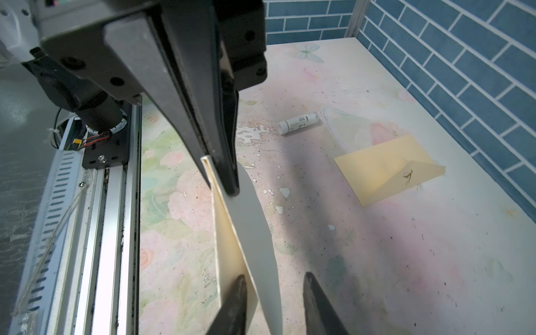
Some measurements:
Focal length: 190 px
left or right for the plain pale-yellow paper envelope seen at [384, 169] right
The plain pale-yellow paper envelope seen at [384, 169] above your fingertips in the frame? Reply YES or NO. YES
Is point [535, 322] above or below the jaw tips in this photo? below
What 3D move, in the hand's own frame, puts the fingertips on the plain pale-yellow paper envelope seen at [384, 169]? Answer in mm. 244 mm right, 84 mm down and 304 mm forward
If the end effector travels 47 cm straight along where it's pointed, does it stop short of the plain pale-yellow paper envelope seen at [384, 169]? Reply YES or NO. NO
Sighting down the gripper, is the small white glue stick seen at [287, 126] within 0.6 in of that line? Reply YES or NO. NO
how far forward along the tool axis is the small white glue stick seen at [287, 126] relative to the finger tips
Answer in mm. 353 mm
